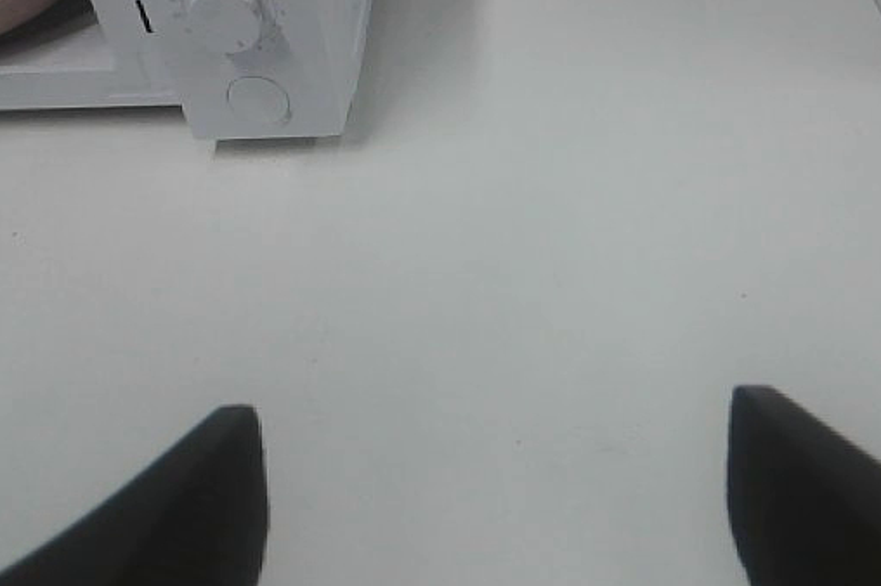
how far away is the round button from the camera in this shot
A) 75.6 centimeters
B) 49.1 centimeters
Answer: B
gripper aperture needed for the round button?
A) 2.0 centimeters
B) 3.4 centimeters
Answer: B
